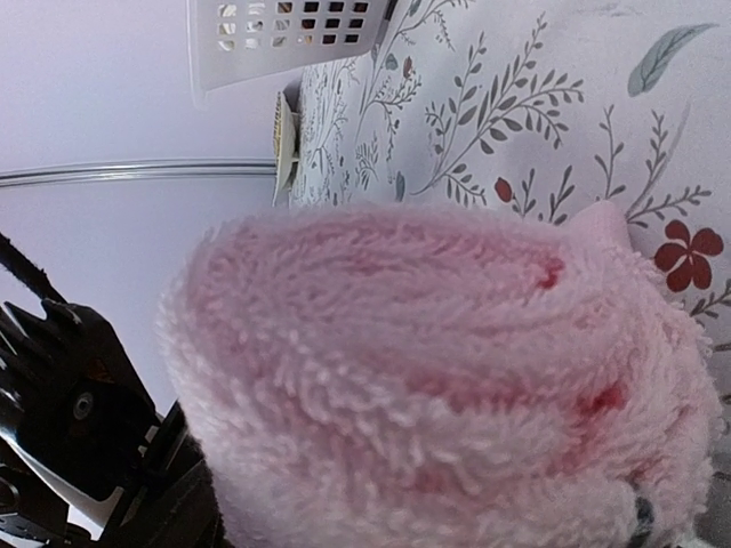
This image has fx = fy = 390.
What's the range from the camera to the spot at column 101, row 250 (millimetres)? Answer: 684 mm
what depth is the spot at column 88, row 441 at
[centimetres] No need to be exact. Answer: 7 cm
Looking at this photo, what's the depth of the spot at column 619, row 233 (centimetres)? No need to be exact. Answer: 7 cm
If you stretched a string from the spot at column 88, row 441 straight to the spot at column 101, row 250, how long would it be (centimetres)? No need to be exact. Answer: 79 cm
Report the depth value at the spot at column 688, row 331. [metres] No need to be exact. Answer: 0.05 m
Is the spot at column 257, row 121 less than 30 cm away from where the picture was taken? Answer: No
